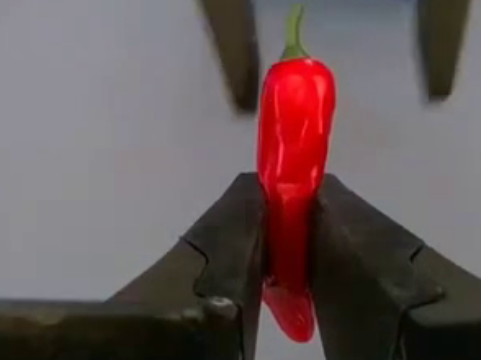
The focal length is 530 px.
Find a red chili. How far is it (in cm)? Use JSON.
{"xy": [296, 126], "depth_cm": 9.5}
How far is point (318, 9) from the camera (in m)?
0.388
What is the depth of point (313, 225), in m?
0.088
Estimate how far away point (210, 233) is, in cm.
7.6
